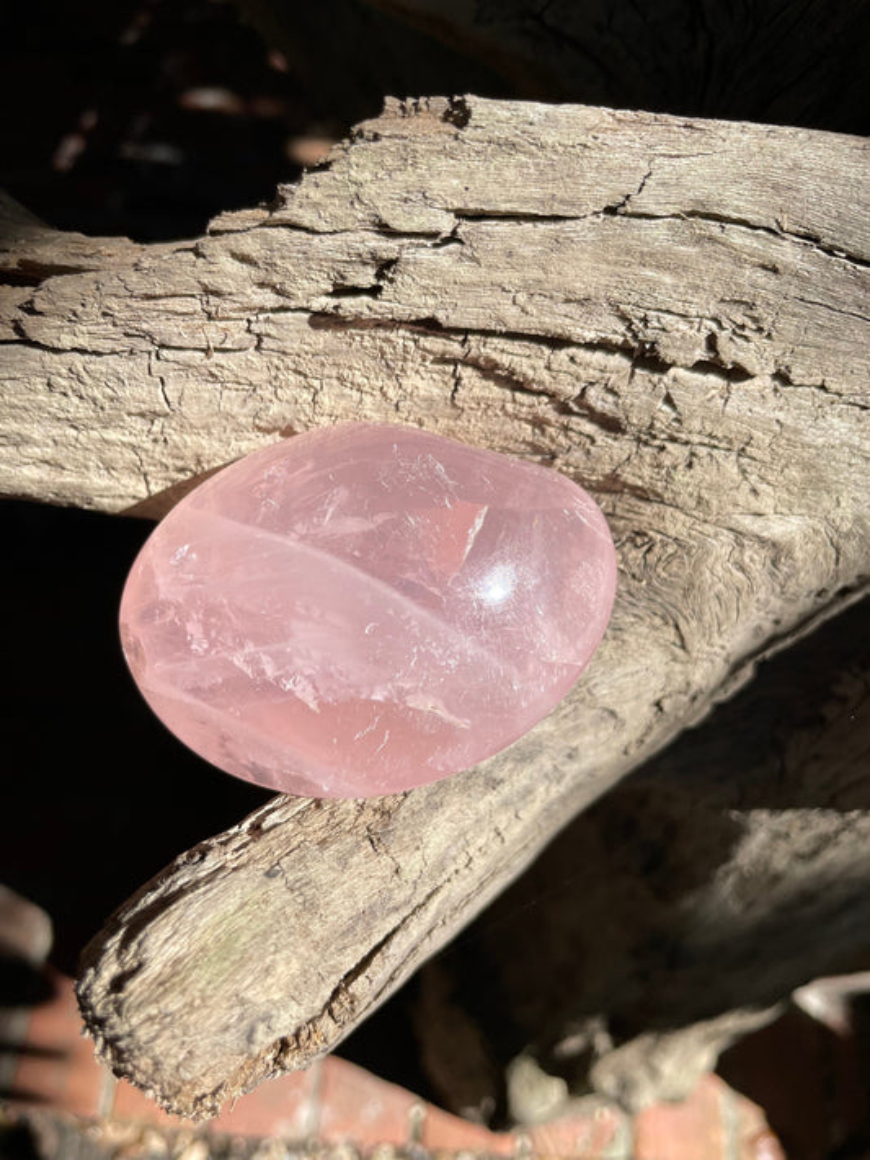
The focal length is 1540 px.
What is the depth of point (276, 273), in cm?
23.6
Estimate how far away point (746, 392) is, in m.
0.235
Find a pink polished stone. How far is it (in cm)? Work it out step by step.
Pixel: (366, 609)
Edges: (126, 653), (611, 565)
Size in pixels = sqrt((611 - 126)**2 + (653 - 565)**2) = 493 px
Physical size ~ 6.8 cm
Depth = focal length * physical size / size in pixels = 1540 * 6.8 / 493 = 21.2 cm
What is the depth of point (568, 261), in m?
0.234
